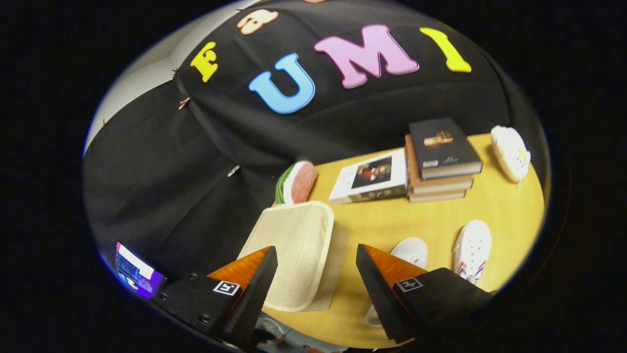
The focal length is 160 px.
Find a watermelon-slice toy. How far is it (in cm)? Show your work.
Pixel: (296, 182)
Endpoints: (280, 177), (311, 191)
Apparent span = √((311 - 280)² + (191 - 177)²) = 34 px
True span ≈ 15.2 cm
Depth = focal length · true span / apparent span = 160 · 15.2 / 34 = 71.5 cm
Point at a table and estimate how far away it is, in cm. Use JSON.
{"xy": [431, 220], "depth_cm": 34.0}
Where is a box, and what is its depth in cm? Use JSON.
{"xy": [294, 252], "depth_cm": 27.9}
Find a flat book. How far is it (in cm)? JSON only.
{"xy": [372, 177], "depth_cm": 51.8}
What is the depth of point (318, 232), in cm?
29.8
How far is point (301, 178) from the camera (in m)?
0.69
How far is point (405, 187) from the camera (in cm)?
40.5
